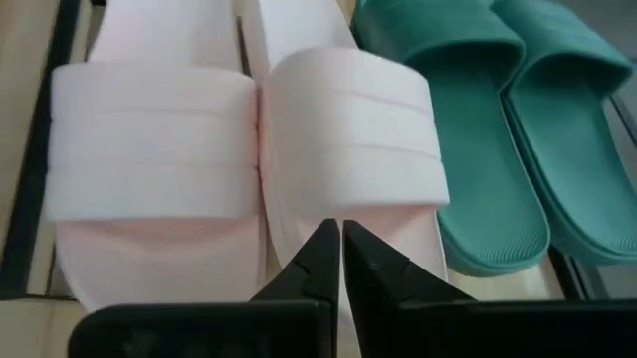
point x=414, y=50 distance from lens (centimetres): 20
point x=238, y=89 z distance from camera (centimetres): 16
distance from point x=565, y=63 to point x=238, y=89 (centimetres): 28
relative depth point x=73, y=180 wrt point x=328, y=228 (centimetres): 4
d(point x=73, y=180, point x=328, y=228) (centimetres): 12
farther object (point x=409, y=89 | point x=565, y=63): point x=565, y=63
